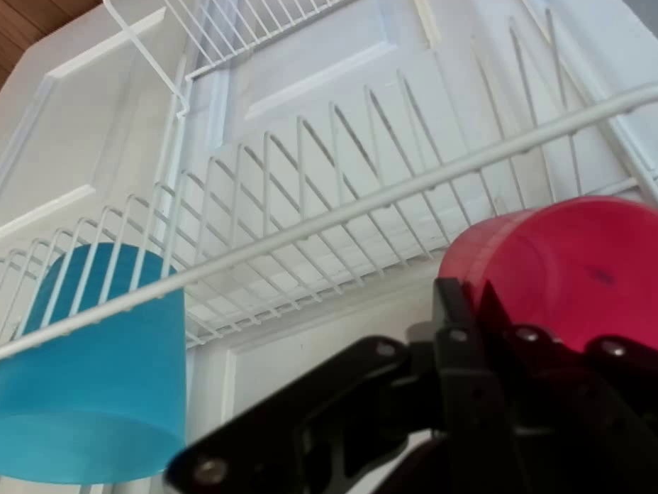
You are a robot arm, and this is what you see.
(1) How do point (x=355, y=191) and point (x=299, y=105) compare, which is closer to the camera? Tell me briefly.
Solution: Going with point (x=355, y=191).
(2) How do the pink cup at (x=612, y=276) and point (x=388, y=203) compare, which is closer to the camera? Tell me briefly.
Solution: Going with point (x=388, y=203).
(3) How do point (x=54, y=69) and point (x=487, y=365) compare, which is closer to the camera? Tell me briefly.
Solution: Going with point (x=487, y=365).
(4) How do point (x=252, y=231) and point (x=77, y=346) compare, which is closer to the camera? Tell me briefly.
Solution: Going with point (x=77, y=346).
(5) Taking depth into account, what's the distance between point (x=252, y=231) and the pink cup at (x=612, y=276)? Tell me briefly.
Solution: Close to 25 centimetres.
